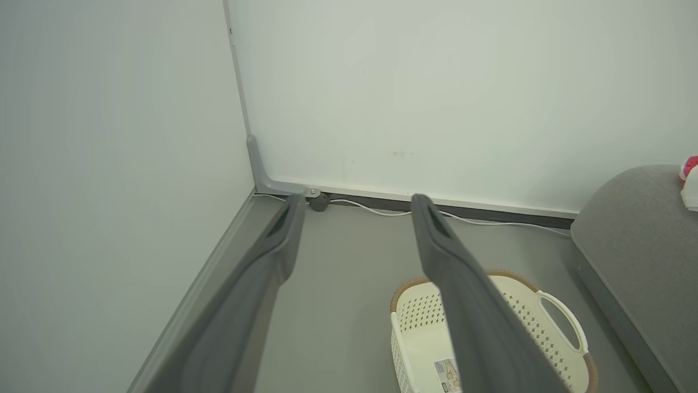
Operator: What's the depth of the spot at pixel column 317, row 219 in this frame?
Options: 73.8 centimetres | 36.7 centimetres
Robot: 73.8 centimetres
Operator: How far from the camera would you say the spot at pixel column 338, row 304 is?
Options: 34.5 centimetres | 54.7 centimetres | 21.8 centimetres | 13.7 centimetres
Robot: 54.7 centimetres
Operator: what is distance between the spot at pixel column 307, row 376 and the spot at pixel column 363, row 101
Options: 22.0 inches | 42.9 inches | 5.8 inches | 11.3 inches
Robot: 22.0 inches
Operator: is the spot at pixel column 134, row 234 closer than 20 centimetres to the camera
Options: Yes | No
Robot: No
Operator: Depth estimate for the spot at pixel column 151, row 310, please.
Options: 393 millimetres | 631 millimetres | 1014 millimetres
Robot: 393 millimetres
